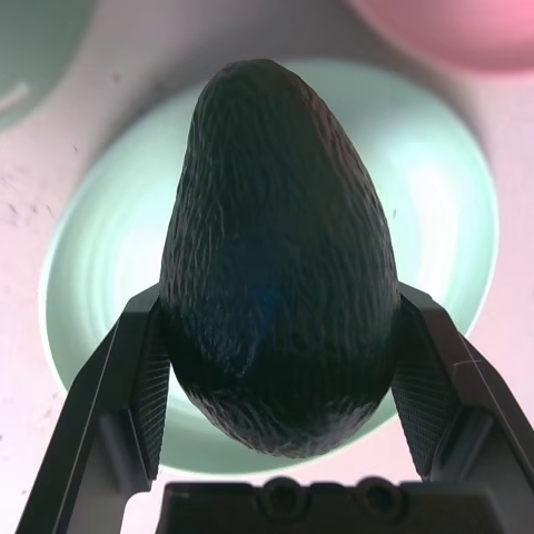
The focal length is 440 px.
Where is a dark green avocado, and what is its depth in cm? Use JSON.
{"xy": [274, 255], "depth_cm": 8.5}
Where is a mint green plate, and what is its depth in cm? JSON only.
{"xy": [446, 200], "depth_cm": 17.8}
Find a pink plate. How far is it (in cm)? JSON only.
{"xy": [492, 28], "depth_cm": 15.2}
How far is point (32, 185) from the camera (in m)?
0.15
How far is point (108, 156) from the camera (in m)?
0.15
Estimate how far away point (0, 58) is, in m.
0.13
